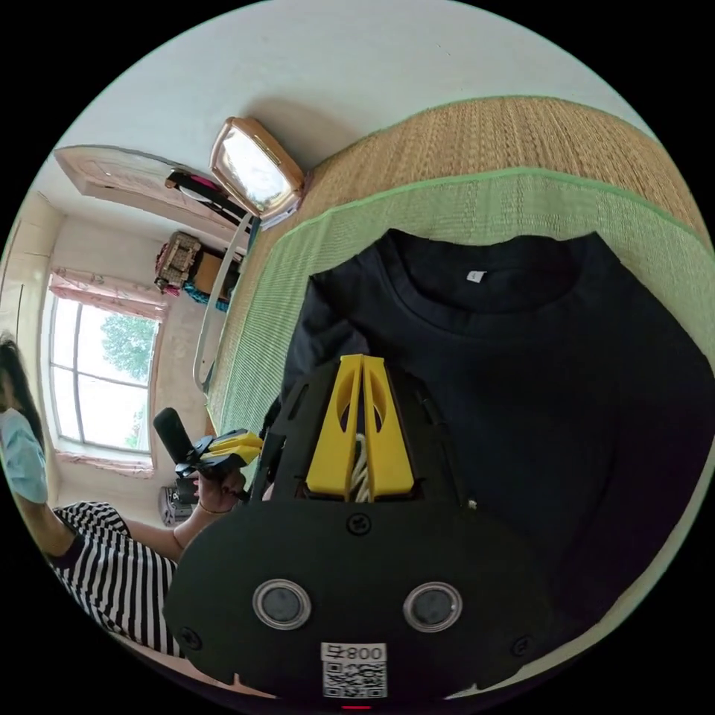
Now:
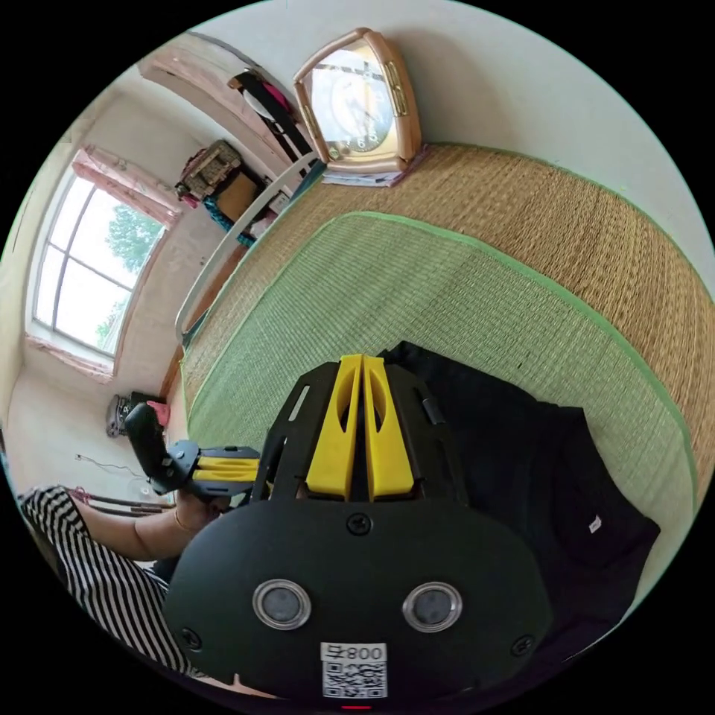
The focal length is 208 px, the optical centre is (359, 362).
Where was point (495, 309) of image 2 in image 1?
[353, 234]
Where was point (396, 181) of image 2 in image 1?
[299, 205]
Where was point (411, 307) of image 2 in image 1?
[315, 265]
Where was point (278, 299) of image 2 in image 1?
[254, 316]
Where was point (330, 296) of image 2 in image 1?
[279, 291]
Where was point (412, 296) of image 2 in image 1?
[314, 259]
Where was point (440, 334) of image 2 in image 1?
[330, 266]
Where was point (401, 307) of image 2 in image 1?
[311, 269]
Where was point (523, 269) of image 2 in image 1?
[364, 203]
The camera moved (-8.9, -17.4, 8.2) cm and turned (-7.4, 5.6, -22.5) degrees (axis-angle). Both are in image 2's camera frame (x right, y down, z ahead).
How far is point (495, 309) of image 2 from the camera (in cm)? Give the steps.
In image 1: (353, 234)
Lens distortion: too large to triangulate
Depth by eye: about 18.0 cm
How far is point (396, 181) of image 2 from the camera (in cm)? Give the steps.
In image 1: (299, 205)
Lens distortion: too large to triangulate
Depth by eye: about 31.4 cm
